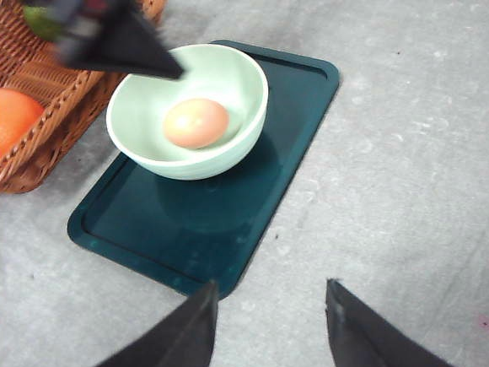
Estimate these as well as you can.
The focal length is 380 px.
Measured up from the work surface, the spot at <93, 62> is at 14.1 cm.
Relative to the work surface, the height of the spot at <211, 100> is 3.1 cm.
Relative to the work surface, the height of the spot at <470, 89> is 0.0 cm.
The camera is 28.1 cm above the work surface.
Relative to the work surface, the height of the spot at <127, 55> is 13.7 cm.
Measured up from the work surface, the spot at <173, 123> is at 3.4 cm.
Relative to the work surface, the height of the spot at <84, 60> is 14.4 cm.
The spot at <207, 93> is 2.9 cm above the work surface.
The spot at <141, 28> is 14.7 cm above the work surface.
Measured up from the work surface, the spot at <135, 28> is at 14.8 cm.
